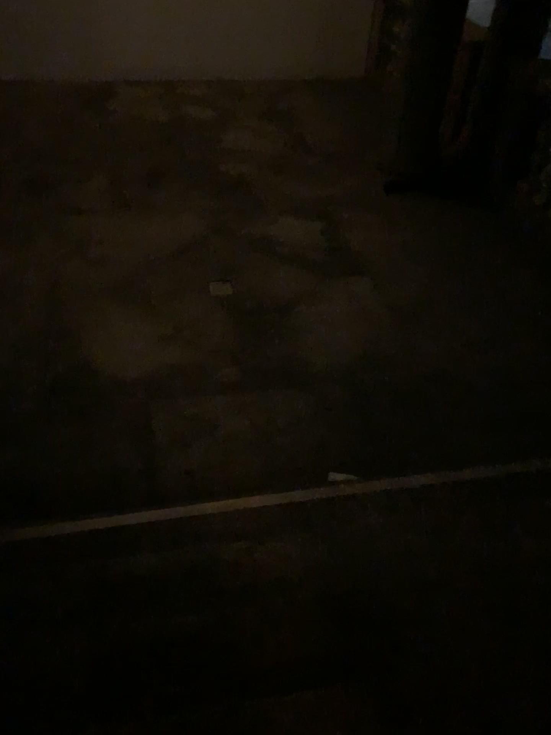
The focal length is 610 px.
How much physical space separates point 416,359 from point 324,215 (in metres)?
1.73

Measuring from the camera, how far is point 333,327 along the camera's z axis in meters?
3.57

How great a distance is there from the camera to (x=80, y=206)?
4.55 meters

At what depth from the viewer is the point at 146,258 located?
4.05 m

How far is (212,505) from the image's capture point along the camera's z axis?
2.44m

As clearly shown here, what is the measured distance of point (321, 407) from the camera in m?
3.05

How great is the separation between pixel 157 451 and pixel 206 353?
740mm

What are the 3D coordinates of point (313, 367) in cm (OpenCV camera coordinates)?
(21, 4, 329)

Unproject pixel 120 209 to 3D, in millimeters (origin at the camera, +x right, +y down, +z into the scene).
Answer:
(-1157, -1128, 4559)

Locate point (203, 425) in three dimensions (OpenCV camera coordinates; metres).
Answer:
(-0.34, 0.31, 2.92)

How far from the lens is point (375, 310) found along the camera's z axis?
374cm

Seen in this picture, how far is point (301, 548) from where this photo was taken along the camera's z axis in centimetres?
210

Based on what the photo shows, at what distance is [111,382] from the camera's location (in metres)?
3.11

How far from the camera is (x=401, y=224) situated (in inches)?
182

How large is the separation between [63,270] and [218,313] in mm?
1089
